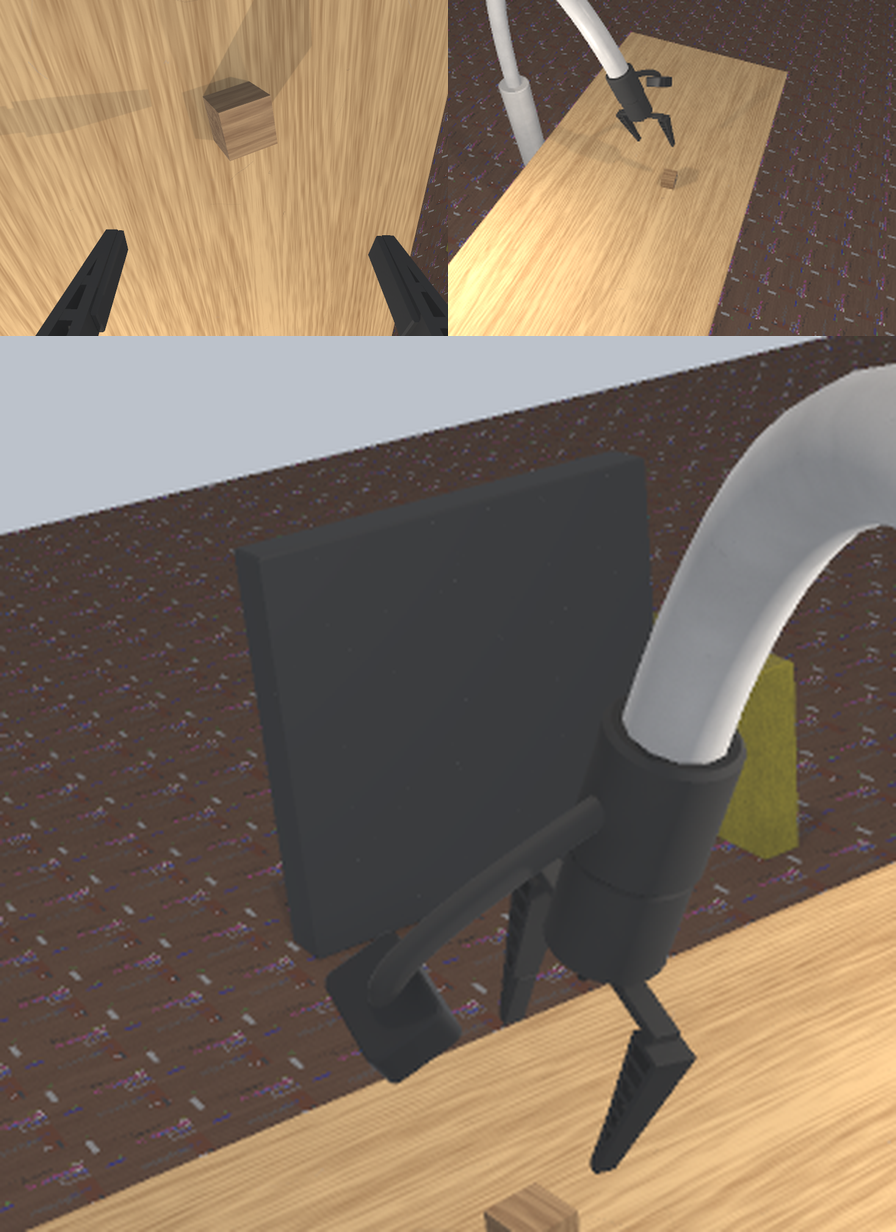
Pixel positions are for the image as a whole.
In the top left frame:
The distance separating the cube from the fingertips is 11 centimetres.
